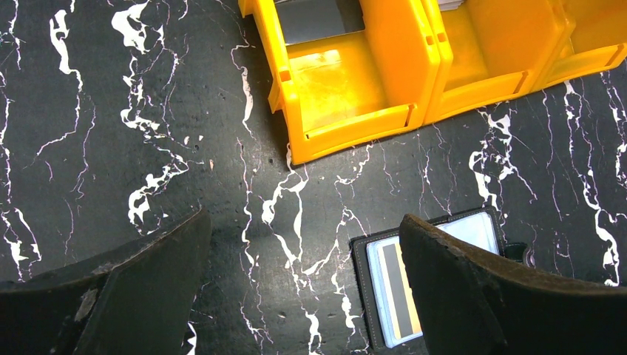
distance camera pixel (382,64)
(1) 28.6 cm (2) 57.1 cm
1
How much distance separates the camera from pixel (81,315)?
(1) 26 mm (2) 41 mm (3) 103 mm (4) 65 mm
4
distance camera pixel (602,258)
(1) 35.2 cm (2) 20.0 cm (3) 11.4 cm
1
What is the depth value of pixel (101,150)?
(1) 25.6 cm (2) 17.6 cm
1
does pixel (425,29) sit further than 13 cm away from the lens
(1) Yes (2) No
1
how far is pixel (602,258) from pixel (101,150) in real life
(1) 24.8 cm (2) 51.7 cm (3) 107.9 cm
2
